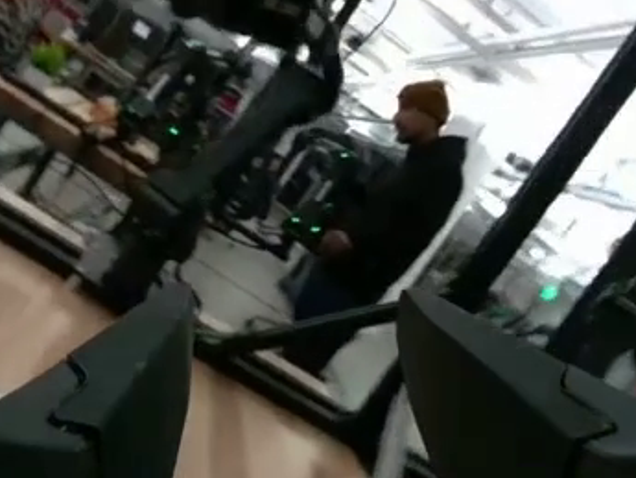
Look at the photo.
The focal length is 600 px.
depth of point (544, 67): 4111 mm.
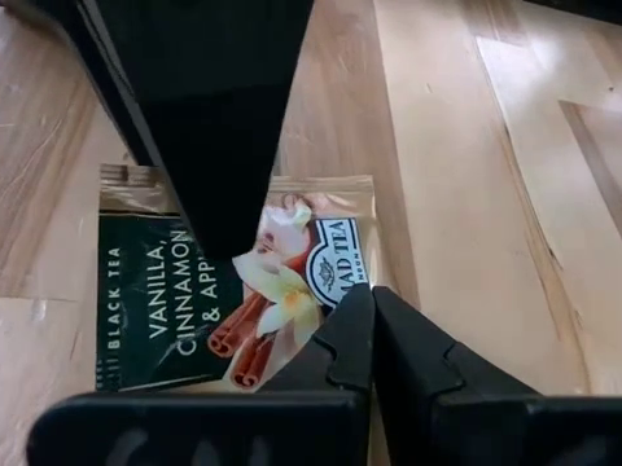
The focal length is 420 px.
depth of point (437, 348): 70 mm.
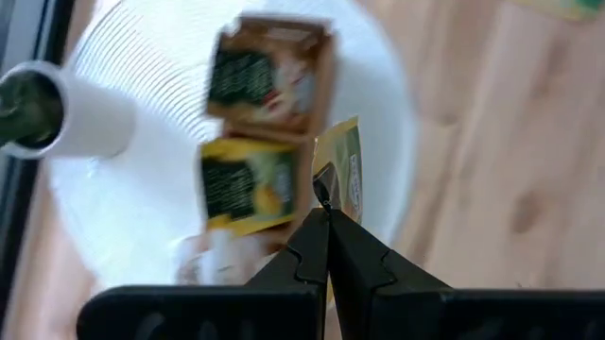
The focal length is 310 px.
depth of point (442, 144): 261 mm.
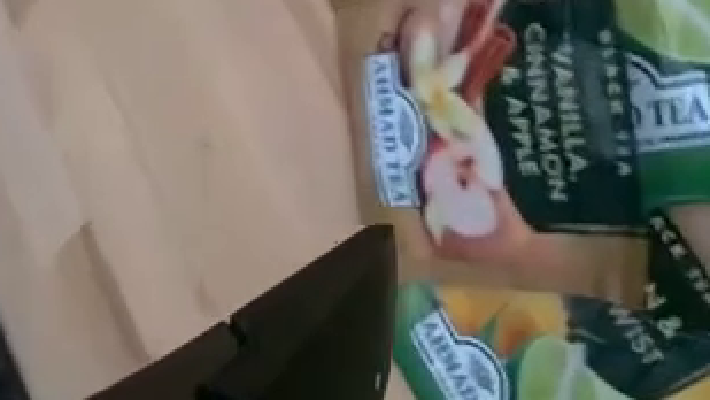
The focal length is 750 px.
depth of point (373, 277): 91 mm.
